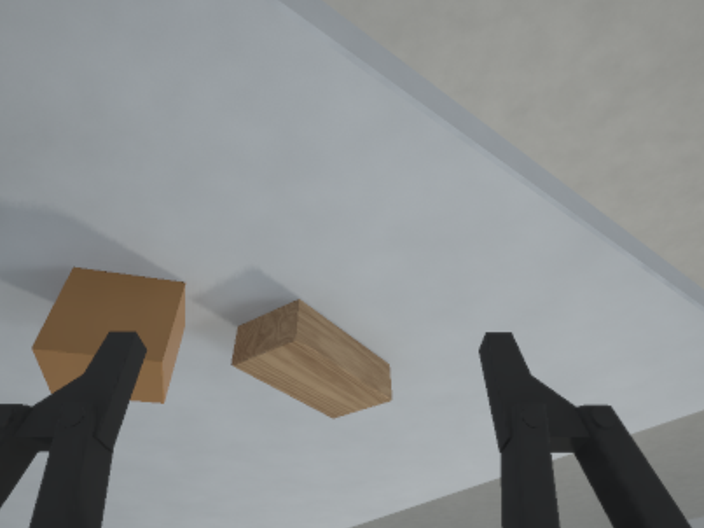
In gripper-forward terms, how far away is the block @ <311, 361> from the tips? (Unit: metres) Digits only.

0.064

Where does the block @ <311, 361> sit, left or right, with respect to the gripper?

left

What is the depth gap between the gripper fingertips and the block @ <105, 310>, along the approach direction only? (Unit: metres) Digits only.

0.066

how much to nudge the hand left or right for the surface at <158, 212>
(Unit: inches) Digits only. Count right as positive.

-3.1

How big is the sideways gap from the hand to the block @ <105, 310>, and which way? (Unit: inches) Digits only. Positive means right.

-4.4

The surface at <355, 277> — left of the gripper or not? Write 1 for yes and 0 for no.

0

